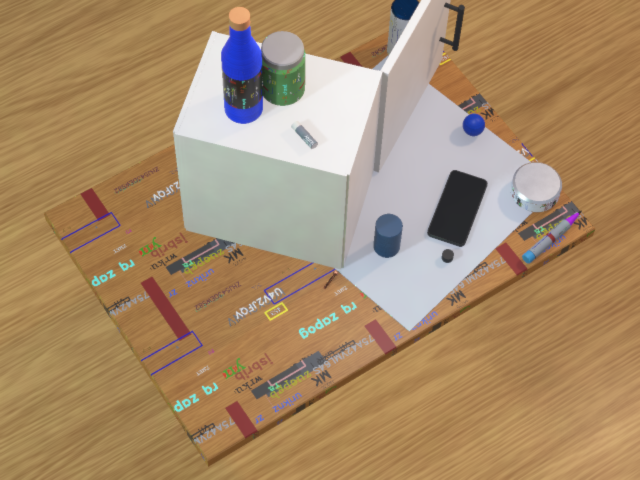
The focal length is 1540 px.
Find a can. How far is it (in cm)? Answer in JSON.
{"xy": [536, 187], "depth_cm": 262.2}
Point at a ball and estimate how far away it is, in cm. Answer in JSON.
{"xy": [473, 125], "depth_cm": 268.1}
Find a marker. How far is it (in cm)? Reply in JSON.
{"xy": [549, 238], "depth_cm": 259.4}
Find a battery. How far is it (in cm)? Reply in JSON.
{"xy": [304, 135], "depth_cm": 233.7}
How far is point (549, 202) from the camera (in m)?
2.613
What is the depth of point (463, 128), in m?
2.698
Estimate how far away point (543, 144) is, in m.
3.639
